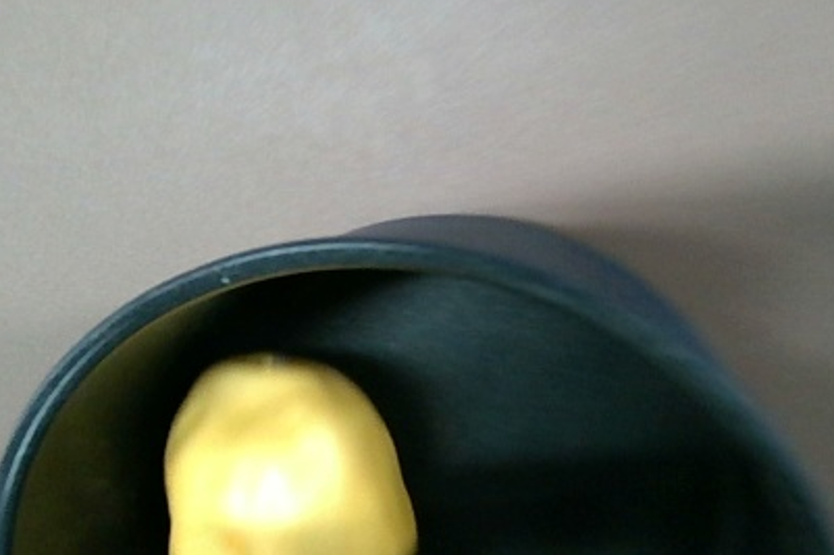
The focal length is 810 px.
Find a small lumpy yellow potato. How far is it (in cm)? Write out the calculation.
Position in the image: (294, 531)
Endpoints: (171, 530), (414, 530)
Apparent size = 414 - 171 = 243 px
Physical size: about 5.5 cm
Distance from the camera = focal length * physical size / apparent size = 810 * 5.5 / 243 = 18.3 cm
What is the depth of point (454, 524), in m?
0.223
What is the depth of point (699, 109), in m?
0.200
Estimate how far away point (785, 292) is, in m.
0.206
